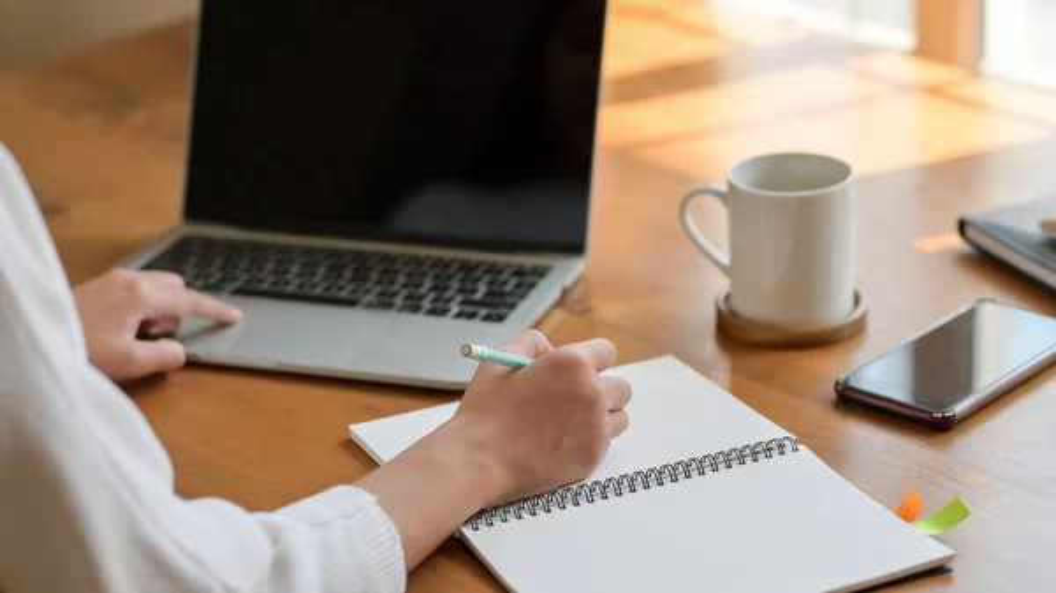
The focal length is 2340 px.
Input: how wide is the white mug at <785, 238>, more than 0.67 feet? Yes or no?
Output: no
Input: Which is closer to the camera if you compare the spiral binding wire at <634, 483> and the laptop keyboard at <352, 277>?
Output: spiral binding wire
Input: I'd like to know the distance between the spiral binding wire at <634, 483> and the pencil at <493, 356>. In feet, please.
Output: 0.3
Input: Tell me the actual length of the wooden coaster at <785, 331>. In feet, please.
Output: 0.3
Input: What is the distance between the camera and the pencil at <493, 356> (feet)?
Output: 4.2
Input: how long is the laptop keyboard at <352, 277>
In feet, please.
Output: 0.8
